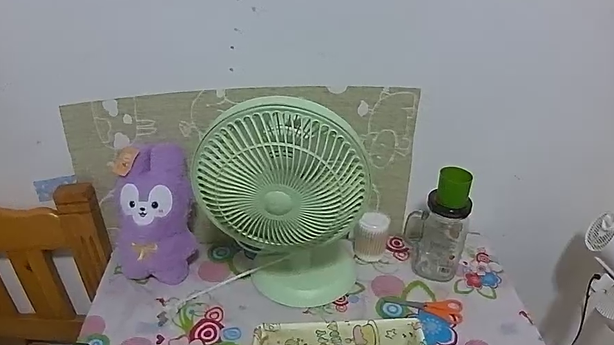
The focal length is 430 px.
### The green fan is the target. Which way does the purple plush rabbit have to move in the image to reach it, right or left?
right

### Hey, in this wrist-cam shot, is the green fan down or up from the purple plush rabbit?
up

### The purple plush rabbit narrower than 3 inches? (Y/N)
N

